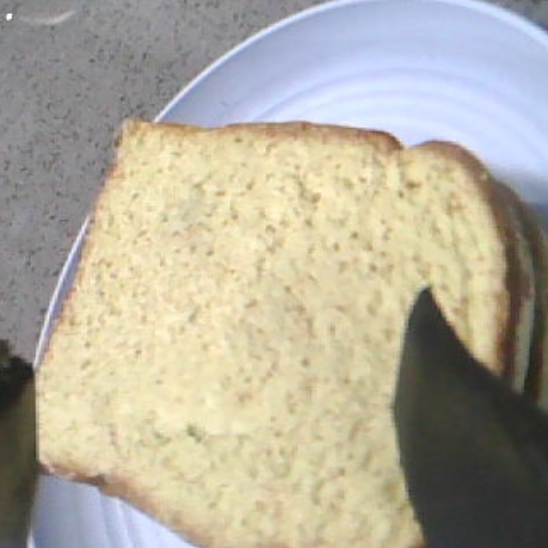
Question: How far ahead of the fingertips is the bread located at [218, 371], measured along the gripper's pointing direction? Tell me briefly.
Answer: About 8.7cm, forward only.

Question: Sideways, where's the bread located at [218, 371] compared to the fingertips? Tell me briefly.
Answer: Close to 0.3cm to the right.

